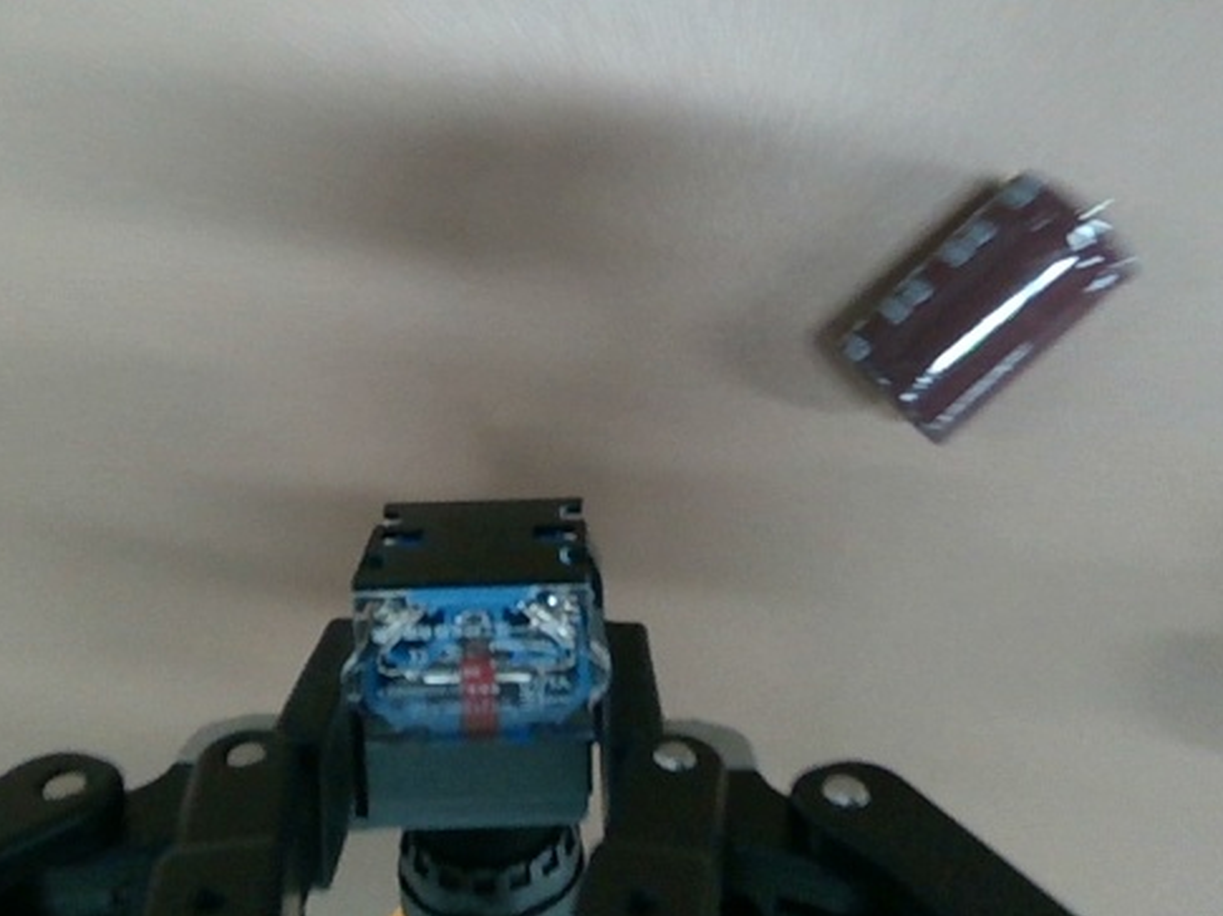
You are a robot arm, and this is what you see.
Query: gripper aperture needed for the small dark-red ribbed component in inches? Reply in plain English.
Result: The width across the small dark-red ribbed component works out to 1.2 inches.
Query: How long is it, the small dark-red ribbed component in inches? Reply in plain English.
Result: Tip to tip, the small dark-red ribbed component measures about 2.1 inches.
